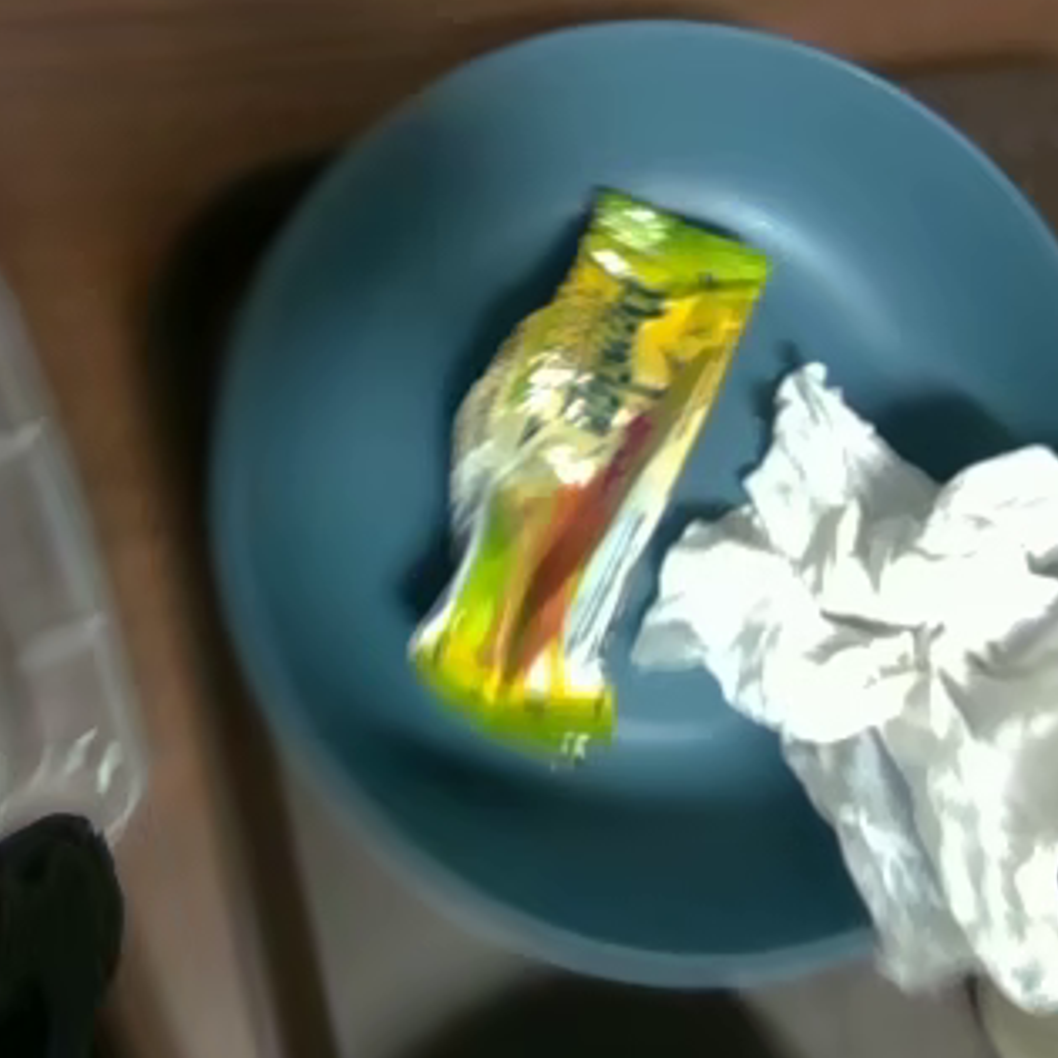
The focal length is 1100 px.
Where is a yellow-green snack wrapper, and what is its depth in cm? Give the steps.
Position in the image: (589, 401)
Edge pixels: (483, 722), (657, 214)
Size in the image = sqrt((657 - 483)**2 + (722 - 214)**2) = 537 px
Physical size ~ 12.8 cm
Distance = focal length * physical size / size in the image = 1100 * 12.8 / 537 = 26.2 cm
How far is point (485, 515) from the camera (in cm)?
24.8
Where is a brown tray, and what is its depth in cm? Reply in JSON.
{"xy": [381, 985], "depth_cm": 24.8}
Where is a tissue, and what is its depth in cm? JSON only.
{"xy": [901, 616], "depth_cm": 24.2}
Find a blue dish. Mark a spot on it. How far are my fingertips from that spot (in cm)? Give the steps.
Where the fingertips would meet: at (575, 872), depth ~ 9.5 cm
Blue dish: at (639, 864), depth ~ 25.4 cm
Forward = object depth - fingertip depth = 25.4 - 9.5 = 15.9 cm
Right of the fingertips ~ 1.3 cm
Down from the fingertips ~ 5.5 cm
Total distance = sqrt(forward**2 + right**2 + down**2) = sqrt(15.9**2 + 1.3**2 + 5.5**2) = 16.9 cm
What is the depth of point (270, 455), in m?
0.224
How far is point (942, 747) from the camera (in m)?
0.228
